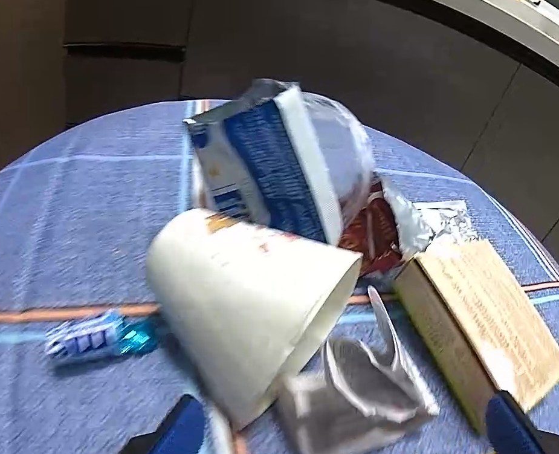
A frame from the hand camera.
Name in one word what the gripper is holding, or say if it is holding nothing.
Nothing
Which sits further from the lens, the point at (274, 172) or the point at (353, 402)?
The point at (274, 172)
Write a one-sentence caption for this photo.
A tipped paper cup, wrappers and a small brown box lie on a blue cloth with striped lines.
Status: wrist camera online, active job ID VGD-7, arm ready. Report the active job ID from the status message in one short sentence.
The active job ID is VGD-7.
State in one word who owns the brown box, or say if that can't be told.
Unknown
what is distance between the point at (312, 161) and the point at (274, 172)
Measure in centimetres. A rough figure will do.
2 cm
